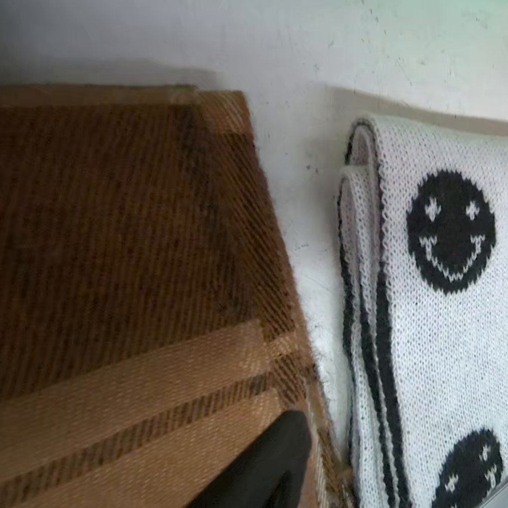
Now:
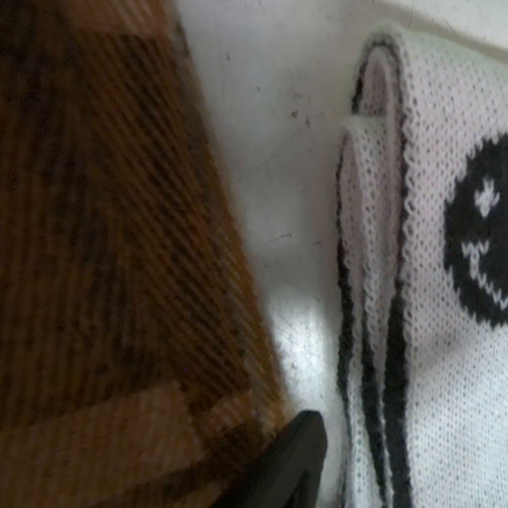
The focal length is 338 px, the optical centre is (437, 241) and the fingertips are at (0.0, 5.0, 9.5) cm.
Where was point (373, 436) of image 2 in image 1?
[370, 374]
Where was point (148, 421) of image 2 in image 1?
[244, 341]
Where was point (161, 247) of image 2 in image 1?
[249, 243]
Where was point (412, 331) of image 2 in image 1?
[392, 294]
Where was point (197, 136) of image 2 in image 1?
[264, 183]
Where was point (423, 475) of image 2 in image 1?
[406, 395]
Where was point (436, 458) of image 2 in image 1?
[414, 385]
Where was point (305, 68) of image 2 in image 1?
[314, 138]
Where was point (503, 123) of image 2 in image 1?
[440, 163]
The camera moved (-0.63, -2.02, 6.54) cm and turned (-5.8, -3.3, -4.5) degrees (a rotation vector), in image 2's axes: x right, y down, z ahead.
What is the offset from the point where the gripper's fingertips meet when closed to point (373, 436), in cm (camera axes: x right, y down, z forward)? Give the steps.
Match in image 1: (370, 374)
Lens distortion: small
Without the rotation = (370, 374) rotated by (5.8, 3.3, 4.5) degrees = (383, 330)
Parallax in y = 330 - 436 = -106 px
Pixels from centre = 330 - 241 = 89 px
Depth = (focal length * move down - pixels from centre * move ahead) / parallax = (338 * (-2.02) - 89 * 6.54) / (-106) = (-682.76 - 582.06) / (-106) = -1264.82 / (-106) = 11.9 cm
Right of the camera ~ -2.3 cm
Down from the camera ~ 6.5 cm
From the fingertips = (right, down, depth) - fingertips = (-2.3, 6.5, 11.9) - (0.0, 5.0, 9.5) = (-2.3, 1.5, 2.4) cm
Is that point where the fingertips would close? no
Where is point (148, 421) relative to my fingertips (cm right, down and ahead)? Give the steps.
Match in image 1: (244, 341)
Lens distortion: small
Without the rotation = (244, 341) rotated by (5.8, 3.3, 4.5) degrees = (267, 289)
Parallax in y = 289 - 421 = -132 px
Pixels from centre = 289 - 241 = 48 px
Depth = (focal length * move down - pixels from centre * move ahead) / parallax = (338 * (-2.02) - 48 * 6.54) / (-132) = (-682.76 - 313.92) / (-132) = -996.68 / (-132) = 7.6 cm
Right of the camera ~ -6.5 cm
Down from the camera ~ 3.8 cm
From the fingertips = (right, down, depth) - fingertips = (-6.5, 3.8, 7.6) - (0.0, 5.0, 9.5) = (-6.5, -1.2, -1.9) cm
Is that point where the fingertips would close? no
